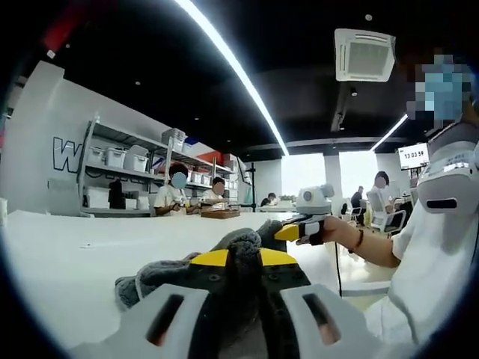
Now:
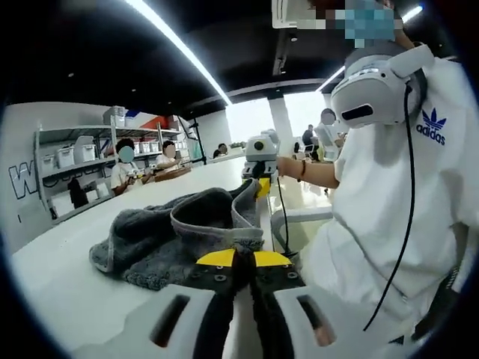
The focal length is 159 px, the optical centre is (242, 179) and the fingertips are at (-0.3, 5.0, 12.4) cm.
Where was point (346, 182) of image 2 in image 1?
[407, 264]
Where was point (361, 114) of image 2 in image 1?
[445, 205]
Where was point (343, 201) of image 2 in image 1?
[403, 283]
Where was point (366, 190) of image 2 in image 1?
[427, 276]
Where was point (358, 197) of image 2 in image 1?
[418, 281]
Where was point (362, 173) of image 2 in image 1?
[426, 258]
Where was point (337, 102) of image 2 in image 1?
[425, 190]
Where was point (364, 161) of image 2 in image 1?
[429, 246]
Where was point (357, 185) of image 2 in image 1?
[419, 269]
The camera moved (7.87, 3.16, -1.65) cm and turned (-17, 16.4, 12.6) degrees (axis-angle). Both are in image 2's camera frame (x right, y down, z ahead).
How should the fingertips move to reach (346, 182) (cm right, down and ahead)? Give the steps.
Match in image 1: (407, 264)
Lens distortion: too large to triangulate
Depth by eye ≈ 26.1 cm
Right of the camera ≈ 20.4 cm
Down from the camera ≈ 0.6 cm
From the fingertips = (right, down, depth) - fingertips = (20.4, 0.6, 26.1) - (-0.3, 5.0, 12.4) = (20.7, -4.4, 13.7) cm
Would the fingertips close on that exact spot? no
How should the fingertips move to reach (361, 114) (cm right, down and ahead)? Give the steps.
Match in image 1: (445, 205)
Lens distortion: too large to triangulate
Depth by eye ≈ 14.6 cm
Right of the camera ≈ 15.1 cm
Down from the camera ≈ -8.4 cm
From the fingertips = (right, down, depth) - fingertips = (15.1, -8.4, 14.6) - (-0.3, 5.0, 12.4) = (15.4, -13.4, 2.2) cm
Would the fingertips close on that exact spot? no
